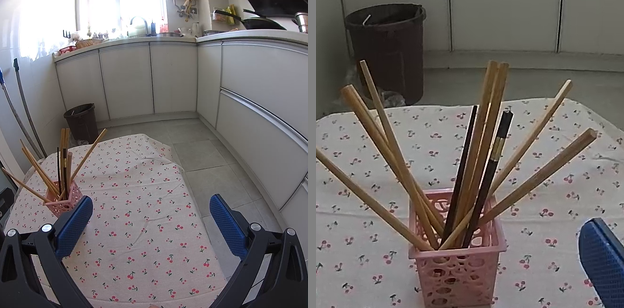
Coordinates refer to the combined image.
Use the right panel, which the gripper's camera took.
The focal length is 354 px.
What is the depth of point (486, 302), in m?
0.32
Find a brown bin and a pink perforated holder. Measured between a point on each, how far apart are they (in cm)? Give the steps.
Brown bin: at (390, 50), depth ~ 102.3 cm
Pink perforated holder: at (457, 270), depth ~ 27.6 cm
Offset across the image ~ 37.8 cm
Depth offset = 102.3 - 27.6 = 74.7 cm
Total distance = sqrt(offset across the image**2 + depth offset**2) = sqrt(37.8**2 + 74.7**2) = 83.7 cm
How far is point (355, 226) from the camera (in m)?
0.41
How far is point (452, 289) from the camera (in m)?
0.30
